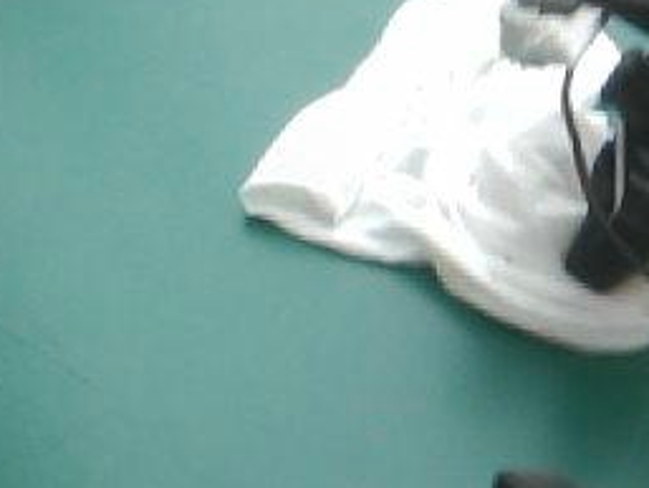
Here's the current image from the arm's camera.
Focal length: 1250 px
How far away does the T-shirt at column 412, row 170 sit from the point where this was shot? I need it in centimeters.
62.4
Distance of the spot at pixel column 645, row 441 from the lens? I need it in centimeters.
55.4
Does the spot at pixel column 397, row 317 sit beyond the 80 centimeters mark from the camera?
no
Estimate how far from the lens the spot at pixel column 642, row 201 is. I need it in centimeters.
53.3
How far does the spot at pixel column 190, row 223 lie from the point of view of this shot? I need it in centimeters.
63.2
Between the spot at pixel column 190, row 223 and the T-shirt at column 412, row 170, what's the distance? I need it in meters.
0.114
